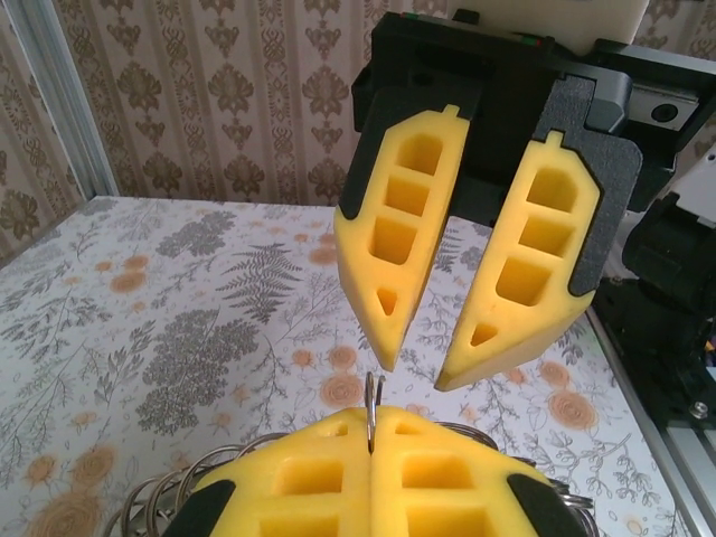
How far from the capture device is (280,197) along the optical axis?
0.742 metres

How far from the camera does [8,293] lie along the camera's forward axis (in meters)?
0.504

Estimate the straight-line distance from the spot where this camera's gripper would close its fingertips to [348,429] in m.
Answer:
0.015

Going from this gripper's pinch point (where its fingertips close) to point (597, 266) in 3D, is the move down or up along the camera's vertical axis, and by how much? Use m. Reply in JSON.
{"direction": "up", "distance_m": 0.035}

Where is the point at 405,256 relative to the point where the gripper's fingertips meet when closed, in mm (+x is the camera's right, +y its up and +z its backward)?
(10, 38, -20)

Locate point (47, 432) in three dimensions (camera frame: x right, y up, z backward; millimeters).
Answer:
(-261, -135, -358)

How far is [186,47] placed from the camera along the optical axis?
61.3cm

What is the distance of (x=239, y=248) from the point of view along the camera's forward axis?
58.2 cm

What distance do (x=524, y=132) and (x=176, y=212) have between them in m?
0.629

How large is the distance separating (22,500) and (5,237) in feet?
1.386

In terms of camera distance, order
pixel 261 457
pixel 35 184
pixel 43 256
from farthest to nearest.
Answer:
pixel 35 184, pixel 43 256, pixel 261 457

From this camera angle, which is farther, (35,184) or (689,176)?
(35,184)

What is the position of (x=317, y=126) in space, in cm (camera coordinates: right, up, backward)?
(-6.8, 21.6, -66.2)

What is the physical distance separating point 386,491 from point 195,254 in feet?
1.837

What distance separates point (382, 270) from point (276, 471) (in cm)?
5.2

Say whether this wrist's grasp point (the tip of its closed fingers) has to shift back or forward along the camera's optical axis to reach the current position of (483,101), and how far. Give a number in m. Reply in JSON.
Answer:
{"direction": "forward", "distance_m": 0.032}

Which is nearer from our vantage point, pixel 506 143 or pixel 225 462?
pixel 506 143

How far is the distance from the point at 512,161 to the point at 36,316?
20.89 inches

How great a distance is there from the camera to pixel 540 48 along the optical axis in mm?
117

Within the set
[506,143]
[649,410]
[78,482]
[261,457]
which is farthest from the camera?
[649,410]

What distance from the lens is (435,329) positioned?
1.511ft

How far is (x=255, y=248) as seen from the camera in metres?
0.583

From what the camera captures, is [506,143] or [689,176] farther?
[689,176]

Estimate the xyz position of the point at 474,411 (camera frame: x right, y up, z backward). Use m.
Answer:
(0.098, -0.123, -0.378)

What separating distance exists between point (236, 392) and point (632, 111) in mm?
366

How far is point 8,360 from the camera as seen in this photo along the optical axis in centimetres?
42.1

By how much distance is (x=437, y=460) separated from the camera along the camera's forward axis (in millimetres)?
71
